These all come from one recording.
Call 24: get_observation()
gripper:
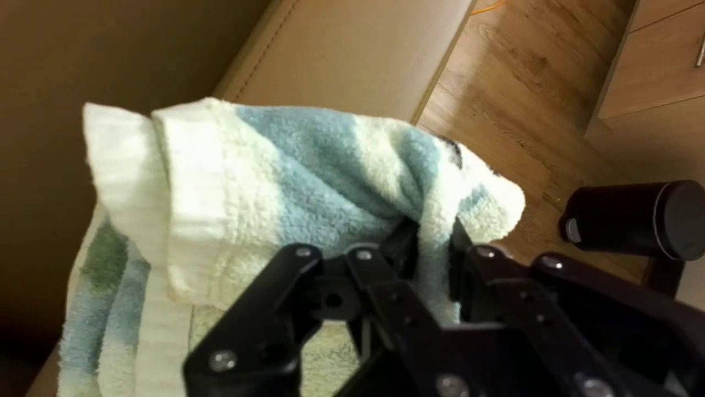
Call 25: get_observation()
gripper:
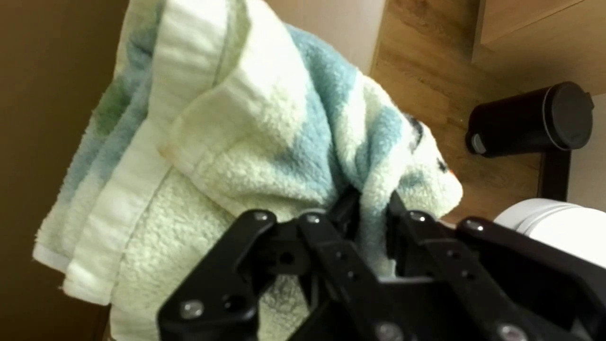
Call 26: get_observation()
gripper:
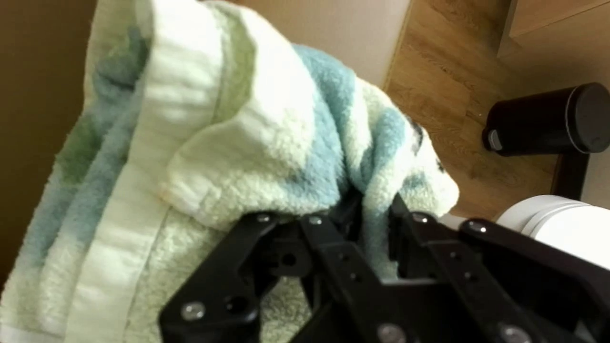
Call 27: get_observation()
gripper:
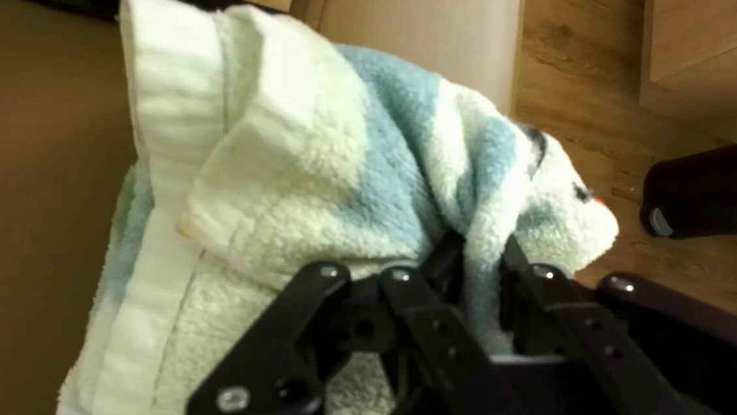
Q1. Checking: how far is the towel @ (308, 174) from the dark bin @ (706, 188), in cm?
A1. ~116.3 centimetres.

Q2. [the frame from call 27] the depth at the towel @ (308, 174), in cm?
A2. ~14.1 centimetres.

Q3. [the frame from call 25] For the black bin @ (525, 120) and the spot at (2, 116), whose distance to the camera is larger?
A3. The black bin @ (525, 120).

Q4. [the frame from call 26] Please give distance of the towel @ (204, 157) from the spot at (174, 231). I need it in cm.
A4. ~2.9 centimetres.

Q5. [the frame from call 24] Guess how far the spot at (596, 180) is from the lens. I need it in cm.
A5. ~129.9 centimetres.

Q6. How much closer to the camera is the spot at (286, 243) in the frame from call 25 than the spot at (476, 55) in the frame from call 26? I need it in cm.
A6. 108.6 centimetres.

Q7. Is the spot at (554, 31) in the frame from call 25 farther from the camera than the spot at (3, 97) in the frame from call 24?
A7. Yes.

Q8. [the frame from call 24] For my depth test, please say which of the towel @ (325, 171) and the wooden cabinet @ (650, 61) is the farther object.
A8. The wooden cabinet.

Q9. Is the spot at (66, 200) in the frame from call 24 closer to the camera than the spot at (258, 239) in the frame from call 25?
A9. No.

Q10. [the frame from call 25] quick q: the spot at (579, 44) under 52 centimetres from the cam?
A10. No.

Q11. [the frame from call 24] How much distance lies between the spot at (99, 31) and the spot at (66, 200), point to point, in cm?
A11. ~15.5 centimetres.

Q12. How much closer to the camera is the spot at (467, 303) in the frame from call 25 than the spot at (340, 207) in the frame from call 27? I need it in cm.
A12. 6.3 centimetres.

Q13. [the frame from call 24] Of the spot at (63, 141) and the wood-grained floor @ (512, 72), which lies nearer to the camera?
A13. The spot at (63, 141).

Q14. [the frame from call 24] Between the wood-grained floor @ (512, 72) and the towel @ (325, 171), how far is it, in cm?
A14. ~118.8 centimetres.

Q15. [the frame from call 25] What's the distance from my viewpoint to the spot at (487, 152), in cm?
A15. ~122.3 centimetres.

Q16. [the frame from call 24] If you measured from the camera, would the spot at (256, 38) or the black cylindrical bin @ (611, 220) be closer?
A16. The spot at (256, 38).

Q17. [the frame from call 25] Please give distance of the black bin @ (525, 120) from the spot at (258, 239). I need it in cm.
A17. ~119.1 centimetres.

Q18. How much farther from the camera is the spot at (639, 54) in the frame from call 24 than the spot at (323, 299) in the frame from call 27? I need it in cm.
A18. 103.2 centimetres.

